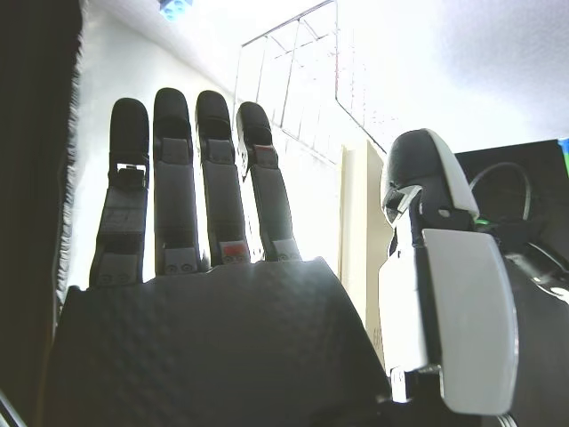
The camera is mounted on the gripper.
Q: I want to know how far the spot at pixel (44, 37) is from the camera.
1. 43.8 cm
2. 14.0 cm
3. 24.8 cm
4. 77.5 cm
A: 3
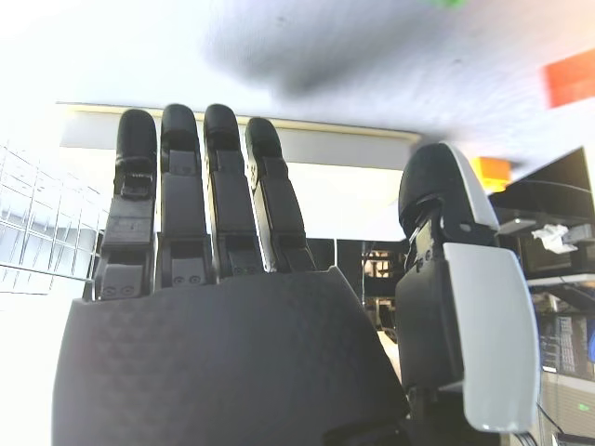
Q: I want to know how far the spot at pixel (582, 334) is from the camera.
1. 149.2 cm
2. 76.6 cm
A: 1
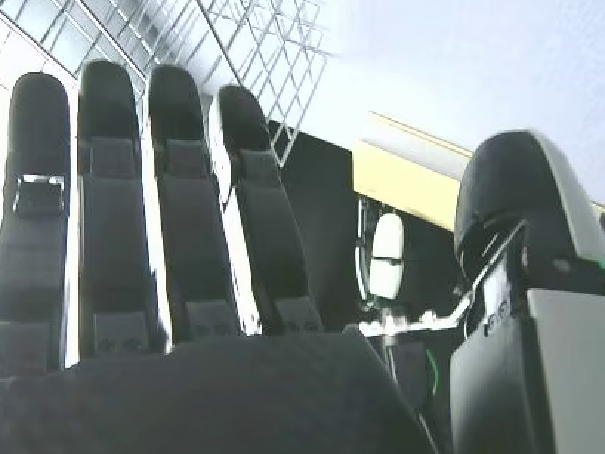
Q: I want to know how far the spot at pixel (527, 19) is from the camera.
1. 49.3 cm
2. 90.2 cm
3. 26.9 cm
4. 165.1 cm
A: 3
